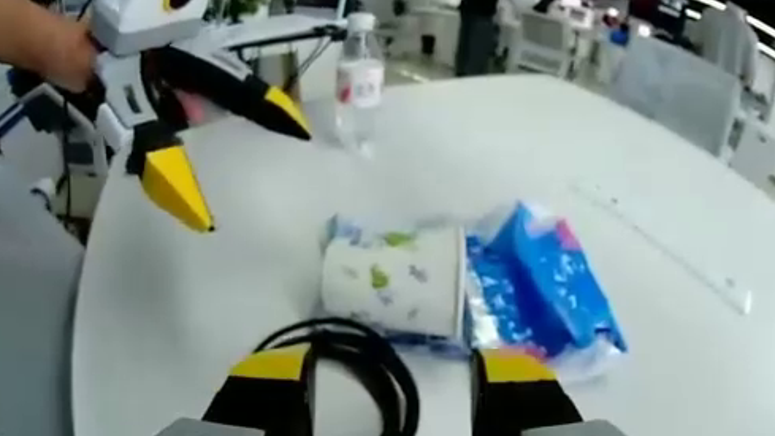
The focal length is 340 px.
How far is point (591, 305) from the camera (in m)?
0.197
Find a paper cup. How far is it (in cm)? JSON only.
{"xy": [395, 279], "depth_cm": 18.0}
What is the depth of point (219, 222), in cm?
31.2
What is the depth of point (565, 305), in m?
0.182
